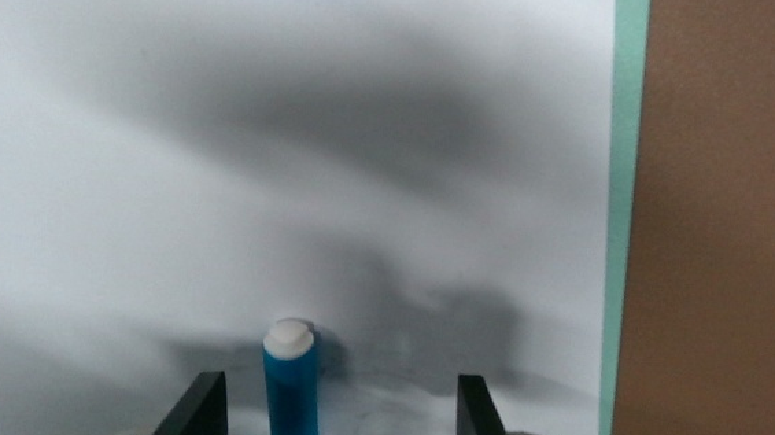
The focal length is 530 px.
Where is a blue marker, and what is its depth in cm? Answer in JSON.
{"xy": [291, 423], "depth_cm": 16.4}
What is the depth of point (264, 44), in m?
0.14
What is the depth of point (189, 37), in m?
0.14
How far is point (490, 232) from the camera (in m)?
0.16
